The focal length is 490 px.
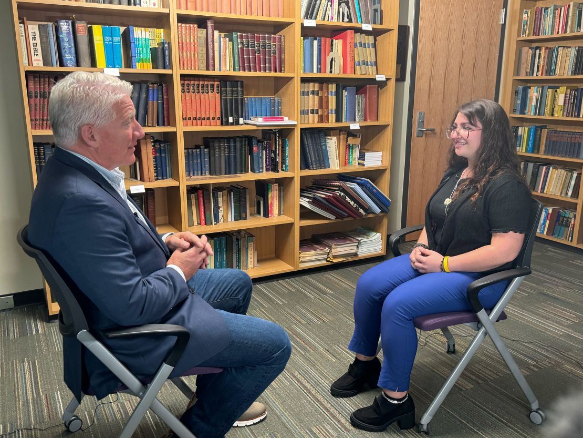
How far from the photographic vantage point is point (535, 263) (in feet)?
12.5

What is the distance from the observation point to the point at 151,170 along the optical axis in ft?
9.77

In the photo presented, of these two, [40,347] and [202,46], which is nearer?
[40,347]

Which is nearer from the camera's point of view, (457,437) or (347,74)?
(457,437)

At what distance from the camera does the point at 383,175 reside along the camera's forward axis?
12.3 ft

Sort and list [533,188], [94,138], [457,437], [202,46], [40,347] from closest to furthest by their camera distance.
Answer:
[94,138] < [457,437] < [40,347] < [202,46] < [533,188]

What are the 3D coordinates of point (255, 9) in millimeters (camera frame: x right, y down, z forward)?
(-230, -1338, 3129)

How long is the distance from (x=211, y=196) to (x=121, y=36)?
3.56 feet

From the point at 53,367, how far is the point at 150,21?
204 centimetres

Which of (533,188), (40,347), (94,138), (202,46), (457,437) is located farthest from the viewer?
(533,188)

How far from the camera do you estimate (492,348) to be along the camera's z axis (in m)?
2.56

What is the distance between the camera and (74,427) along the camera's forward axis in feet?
6.19

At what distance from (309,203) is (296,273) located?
527 millimetres

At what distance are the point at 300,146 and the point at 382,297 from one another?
1.62m

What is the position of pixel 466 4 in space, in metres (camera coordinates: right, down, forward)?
(1.46, -1.79, 4.09)

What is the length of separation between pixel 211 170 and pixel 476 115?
68.7 inches

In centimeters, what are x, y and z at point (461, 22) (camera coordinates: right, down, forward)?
(143, -165, 410)

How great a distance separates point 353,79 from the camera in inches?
146

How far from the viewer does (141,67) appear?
283cm

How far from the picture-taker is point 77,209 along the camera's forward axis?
1.26 meters

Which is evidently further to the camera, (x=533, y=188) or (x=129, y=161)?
(x=533, y=188)

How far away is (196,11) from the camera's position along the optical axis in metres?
2.83

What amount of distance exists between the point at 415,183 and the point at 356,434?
8.92 ft
